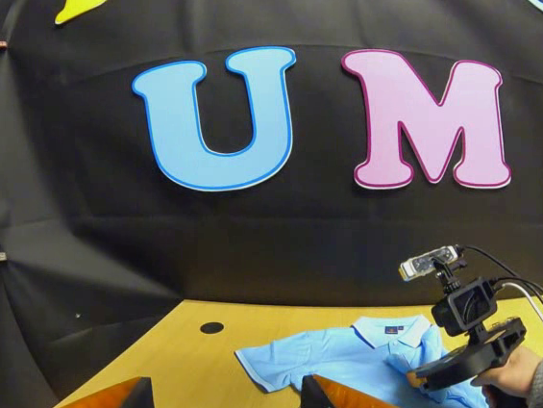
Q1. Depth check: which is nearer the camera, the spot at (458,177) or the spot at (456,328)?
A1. spot at (456,328)

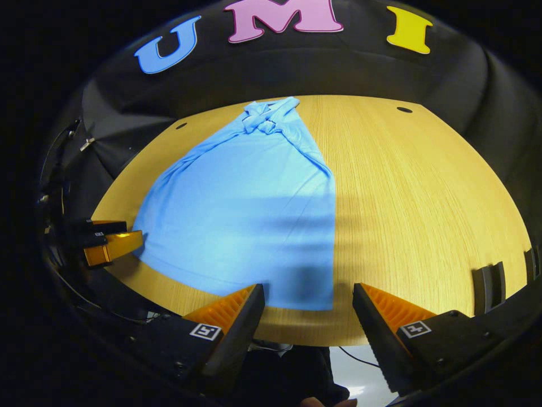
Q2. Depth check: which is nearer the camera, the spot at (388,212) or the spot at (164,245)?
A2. spot at (388,212)

